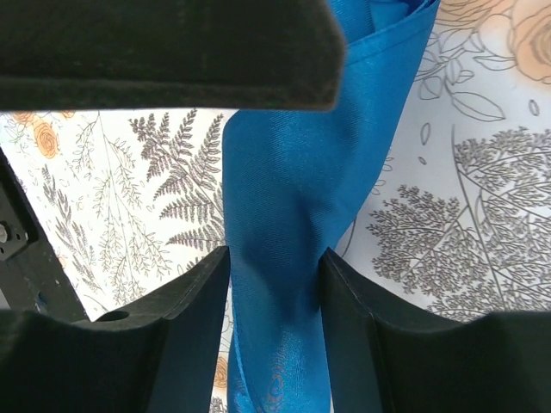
<question>Looking down from my wrist, is the cloth @ <314, 163> off to my left?</question>
<answer>nope</answer>
<question>What's the z-distance of the cloth @ <314, 163> from the camera? Roughly is fine. Reply in plain English.</question>
<answer>Along the camera's viewing axis, the cloth @ <314, 163> is 12 cm out.</answer>
